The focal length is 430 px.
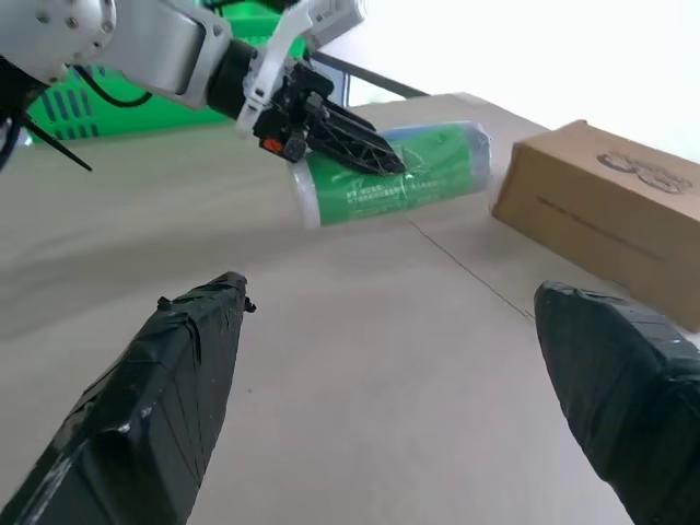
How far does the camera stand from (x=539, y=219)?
405mm

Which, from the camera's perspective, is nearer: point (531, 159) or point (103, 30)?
point (103, 30)

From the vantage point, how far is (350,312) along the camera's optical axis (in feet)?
1.008

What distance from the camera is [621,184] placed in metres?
0.344

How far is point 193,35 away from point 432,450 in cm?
27.7

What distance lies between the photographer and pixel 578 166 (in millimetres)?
363

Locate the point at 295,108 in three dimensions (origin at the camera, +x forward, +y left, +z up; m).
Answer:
(0.286, 0.032, 0.102)

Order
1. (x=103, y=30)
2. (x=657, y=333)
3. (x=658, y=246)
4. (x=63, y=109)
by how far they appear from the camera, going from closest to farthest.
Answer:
(x=657, y=333)
(x=103, y=30)
(x=658, y=246)
(x=63, y=109)

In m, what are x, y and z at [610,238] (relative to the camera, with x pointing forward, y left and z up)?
(0.361, -0.225, 0.019)

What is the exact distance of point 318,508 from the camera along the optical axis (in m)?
0.204

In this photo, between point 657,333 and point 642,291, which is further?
point 642,291

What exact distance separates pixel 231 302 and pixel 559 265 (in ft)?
1.206

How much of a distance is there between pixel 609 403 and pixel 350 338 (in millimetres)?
224

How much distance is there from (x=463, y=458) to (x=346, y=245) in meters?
0.193

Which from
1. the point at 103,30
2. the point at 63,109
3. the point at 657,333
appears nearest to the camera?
the point at 657,333

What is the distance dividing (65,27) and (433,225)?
1.029 ft

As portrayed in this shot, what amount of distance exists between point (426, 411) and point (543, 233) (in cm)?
23.9

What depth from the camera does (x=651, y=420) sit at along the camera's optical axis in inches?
2.44

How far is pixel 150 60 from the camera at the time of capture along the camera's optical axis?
254mm

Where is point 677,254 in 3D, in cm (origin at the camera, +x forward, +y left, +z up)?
(32.5, -25.4, 0.6)

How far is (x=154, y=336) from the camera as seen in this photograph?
0.068 m

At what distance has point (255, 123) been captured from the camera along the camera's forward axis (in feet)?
0.920
